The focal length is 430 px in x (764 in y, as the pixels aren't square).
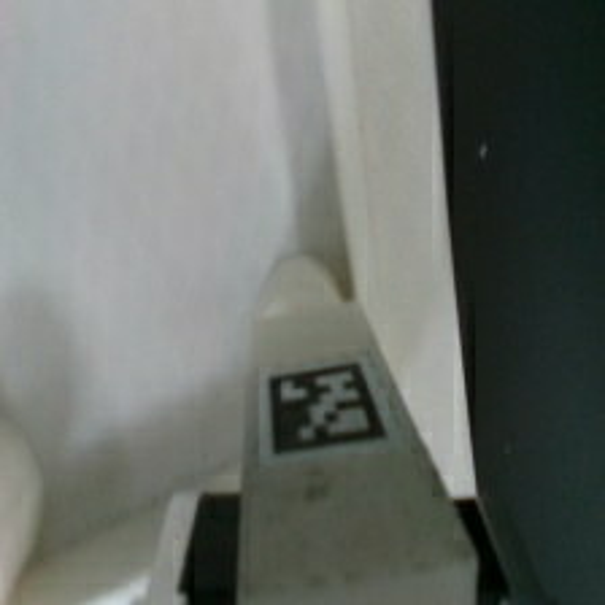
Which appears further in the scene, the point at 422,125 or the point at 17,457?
the point at 17,457

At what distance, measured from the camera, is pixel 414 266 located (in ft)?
0.392

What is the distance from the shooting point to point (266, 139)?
139 mm

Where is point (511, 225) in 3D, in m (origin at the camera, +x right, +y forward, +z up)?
(0.071, 0.149, 0.014)

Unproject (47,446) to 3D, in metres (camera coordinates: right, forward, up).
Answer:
(-0.093, 0.153, -0.030)

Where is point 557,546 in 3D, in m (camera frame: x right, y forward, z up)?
(0.099, 0.169, -0.055)

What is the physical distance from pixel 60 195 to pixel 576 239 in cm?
17.6

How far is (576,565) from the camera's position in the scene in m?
0.170

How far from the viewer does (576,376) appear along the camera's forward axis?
0.159m

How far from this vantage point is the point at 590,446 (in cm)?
16.3

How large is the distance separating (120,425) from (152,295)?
30mm

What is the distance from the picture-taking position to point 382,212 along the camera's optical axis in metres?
0.117

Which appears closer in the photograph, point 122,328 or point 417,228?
point 417,228

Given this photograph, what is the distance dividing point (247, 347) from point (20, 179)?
0.261 feet

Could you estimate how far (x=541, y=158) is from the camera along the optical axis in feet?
0.479

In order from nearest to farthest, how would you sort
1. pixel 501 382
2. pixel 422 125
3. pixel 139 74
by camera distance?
1. pixel 422 125
2. pixel 139 74
3. pixel 501 382

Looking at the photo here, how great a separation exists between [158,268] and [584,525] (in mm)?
171

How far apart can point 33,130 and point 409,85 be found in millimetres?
117

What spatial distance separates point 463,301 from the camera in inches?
5.99

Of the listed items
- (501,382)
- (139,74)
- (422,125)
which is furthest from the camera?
(501,382)

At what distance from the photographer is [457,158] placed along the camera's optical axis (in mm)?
145
